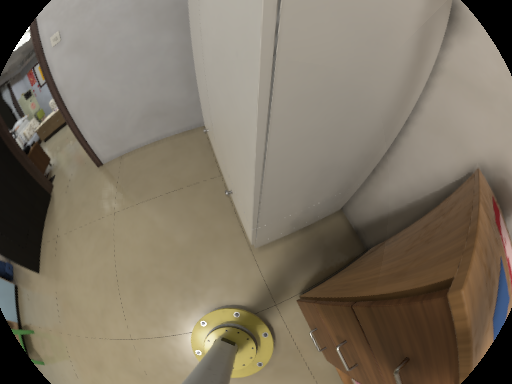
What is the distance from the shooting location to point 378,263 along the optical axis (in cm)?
37.0

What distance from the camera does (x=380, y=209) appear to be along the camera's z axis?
0.650 metres

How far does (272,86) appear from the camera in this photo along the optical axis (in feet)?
0.604

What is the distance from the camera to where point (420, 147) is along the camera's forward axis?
38.1cm

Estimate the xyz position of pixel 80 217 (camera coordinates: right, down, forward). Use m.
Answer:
(-1.375, 0.200, 0.802)

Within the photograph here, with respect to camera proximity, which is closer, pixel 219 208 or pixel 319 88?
pixel 319 88

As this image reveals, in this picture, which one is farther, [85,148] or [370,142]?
[85,148]

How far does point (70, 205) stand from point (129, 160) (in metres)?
0.758

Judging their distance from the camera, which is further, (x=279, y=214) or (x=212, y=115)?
(x=212, y=115)

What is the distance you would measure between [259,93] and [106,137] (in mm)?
1483

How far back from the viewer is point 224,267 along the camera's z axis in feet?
2.448

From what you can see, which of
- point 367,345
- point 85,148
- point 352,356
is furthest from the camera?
point 85,148

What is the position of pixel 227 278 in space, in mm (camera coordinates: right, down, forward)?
(-134, 406, 717)

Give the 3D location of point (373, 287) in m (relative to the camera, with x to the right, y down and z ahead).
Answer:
(0.227, 0.185, 0.235)

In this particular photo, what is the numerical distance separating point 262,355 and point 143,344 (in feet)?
1.961

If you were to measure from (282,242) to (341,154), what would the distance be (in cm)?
56.6

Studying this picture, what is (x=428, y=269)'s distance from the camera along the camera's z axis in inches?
5.14

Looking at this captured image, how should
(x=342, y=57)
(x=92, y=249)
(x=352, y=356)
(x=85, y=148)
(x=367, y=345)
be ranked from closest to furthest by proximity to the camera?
(x=342, y=57) → (x=367, y=345) → (x=352, y=356) → (x=92, y=249) → (x=85, y=148)

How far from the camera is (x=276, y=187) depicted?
394mm

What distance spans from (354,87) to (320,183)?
1.009 ft

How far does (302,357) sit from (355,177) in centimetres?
85.0

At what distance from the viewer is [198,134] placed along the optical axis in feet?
4.205

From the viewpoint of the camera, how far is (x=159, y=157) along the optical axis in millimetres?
1134
